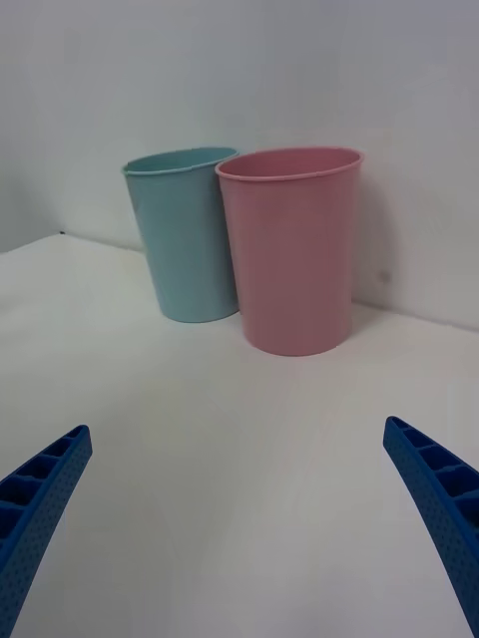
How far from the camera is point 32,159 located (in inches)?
37.55

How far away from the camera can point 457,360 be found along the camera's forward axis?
0.450 metres

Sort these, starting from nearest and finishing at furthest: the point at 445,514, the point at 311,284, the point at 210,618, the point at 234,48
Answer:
the point at 445,514
the point at 210,618
the point at 311,284
the point at 234,48

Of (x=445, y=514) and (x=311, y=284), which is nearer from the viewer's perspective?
(x=445, y=514)

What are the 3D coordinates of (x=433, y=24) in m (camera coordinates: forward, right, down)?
(0.379, 0.193, -0.291)

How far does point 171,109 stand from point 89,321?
0.363m

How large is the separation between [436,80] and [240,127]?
0.258 meters

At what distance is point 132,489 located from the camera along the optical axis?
35.4 cm

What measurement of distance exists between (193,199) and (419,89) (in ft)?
0.904

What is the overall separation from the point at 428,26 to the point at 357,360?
35.2 cm

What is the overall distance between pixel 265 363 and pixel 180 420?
0.129 meters

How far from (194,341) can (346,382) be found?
8.40 inches

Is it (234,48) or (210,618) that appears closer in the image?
(210,618)

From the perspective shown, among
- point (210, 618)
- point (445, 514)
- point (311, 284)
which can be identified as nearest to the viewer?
point (445, 514)

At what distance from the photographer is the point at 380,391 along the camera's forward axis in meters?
0.424

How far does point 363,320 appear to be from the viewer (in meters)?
0.542

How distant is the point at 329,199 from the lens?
1.280 ft

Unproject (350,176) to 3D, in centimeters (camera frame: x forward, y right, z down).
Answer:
(39.1, 11.5, -14.5)

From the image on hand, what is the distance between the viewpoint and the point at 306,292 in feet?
1.461

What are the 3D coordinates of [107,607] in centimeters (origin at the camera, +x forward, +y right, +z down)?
(27.4, -9.1, 20.3)

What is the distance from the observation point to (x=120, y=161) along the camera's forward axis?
0.759 m

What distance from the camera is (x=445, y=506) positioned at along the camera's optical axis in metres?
0.096

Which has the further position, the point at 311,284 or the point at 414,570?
the point at 311,284
